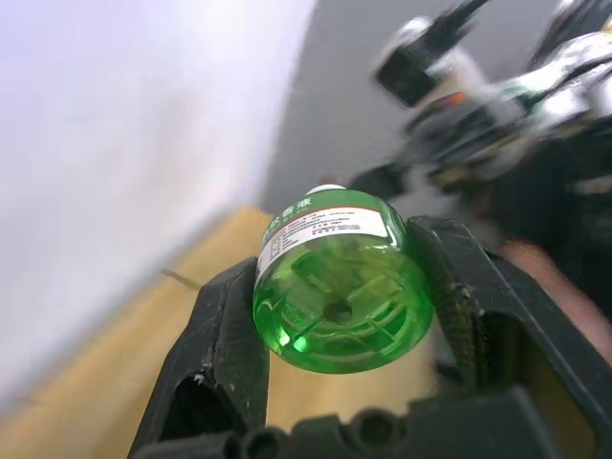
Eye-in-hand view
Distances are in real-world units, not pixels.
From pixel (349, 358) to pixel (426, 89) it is 22 cm.
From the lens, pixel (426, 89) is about 26 cm away.
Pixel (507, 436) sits 5 cm from the camera.
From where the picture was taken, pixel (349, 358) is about 10 cm away.
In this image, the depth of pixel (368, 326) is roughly 9 cm.
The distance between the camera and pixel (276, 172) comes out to 80 cm.
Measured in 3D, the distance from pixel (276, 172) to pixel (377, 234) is 73 cm.
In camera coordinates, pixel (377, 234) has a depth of 8 cm.
